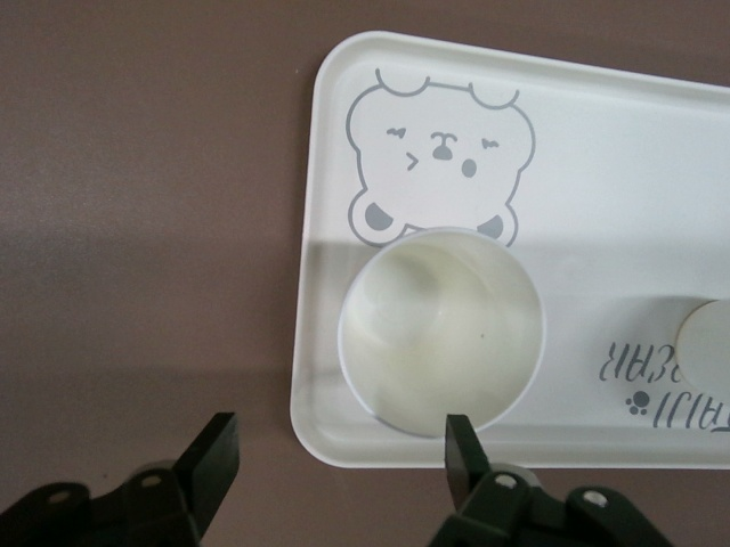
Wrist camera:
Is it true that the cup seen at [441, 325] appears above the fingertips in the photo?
yes
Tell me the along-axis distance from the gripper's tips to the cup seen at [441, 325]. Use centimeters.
7.9
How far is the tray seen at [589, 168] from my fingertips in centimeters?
20.0
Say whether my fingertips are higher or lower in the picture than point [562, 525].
higher
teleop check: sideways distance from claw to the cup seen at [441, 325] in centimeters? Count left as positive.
-5.0
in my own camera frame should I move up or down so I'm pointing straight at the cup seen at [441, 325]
up
